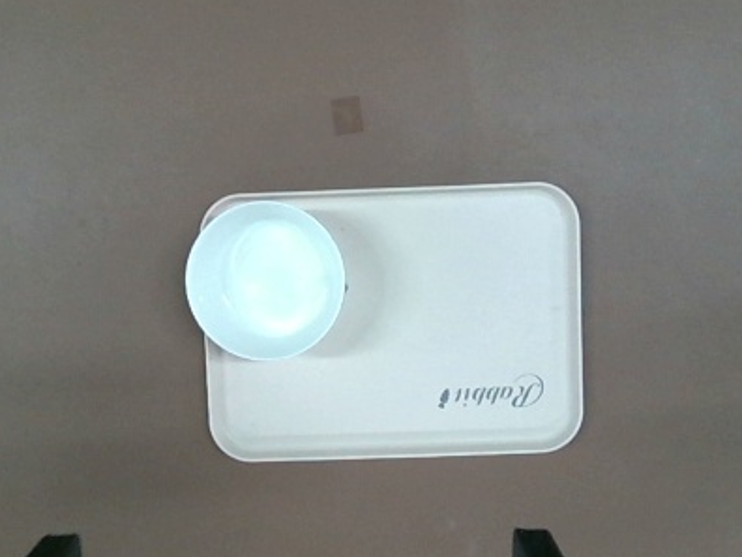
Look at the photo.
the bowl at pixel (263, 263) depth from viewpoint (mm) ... 578
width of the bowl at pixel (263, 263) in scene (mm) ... 118
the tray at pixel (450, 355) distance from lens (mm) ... 595
